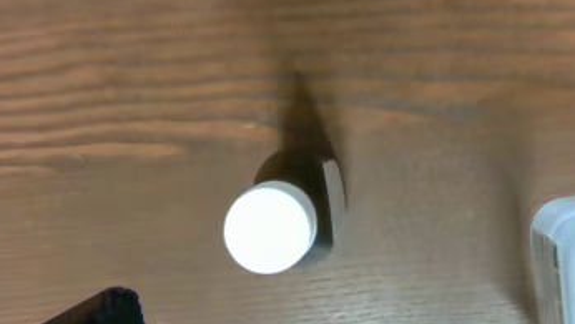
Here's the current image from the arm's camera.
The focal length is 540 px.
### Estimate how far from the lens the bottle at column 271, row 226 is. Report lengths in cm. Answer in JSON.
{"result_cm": 19.0}

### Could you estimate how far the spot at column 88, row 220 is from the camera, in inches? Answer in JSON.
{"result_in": 12.8}

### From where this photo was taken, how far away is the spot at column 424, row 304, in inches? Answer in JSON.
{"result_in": 11.5}

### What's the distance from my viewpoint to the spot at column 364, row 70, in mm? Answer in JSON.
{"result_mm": 293}

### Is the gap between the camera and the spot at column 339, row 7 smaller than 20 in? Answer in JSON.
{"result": true}

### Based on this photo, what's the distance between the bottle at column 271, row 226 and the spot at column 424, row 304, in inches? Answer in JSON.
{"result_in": 5.6}

